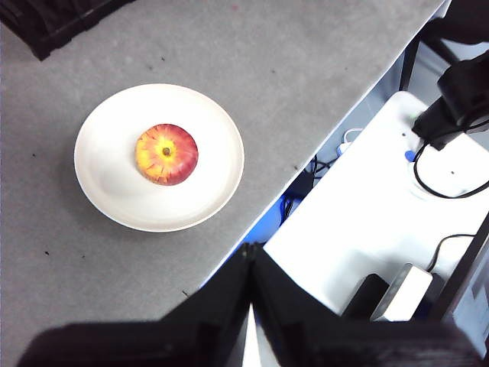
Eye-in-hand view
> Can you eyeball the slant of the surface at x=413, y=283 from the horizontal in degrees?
6
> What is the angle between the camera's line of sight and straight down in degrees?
23
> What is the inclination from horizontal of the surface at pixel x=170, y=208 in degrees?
2
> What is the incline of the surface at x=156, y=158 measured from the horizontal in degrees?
17
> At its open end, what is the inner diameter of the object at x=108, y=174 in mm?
186
